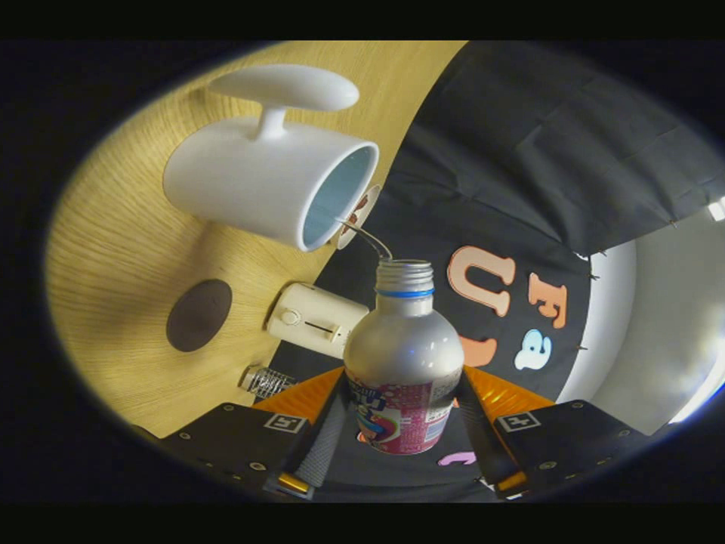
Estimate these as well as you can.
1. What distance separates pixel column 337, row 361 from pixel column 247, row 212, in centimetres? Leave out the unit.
76.6
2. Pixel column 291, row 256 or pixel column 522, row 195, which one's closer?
pixel column 291, row 256
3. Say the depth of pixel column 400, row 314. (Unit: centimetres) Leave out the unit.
11.1
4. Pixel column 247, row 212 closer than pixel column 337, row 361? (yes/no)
yes
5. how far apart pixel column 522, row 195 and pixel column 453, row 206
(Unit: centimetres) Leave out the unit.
32.0
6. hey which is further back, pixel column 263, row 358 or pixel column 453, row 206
pixel column 453, row 206
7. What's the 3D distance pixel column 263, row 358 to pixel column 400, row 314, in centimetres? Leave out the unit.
65.3
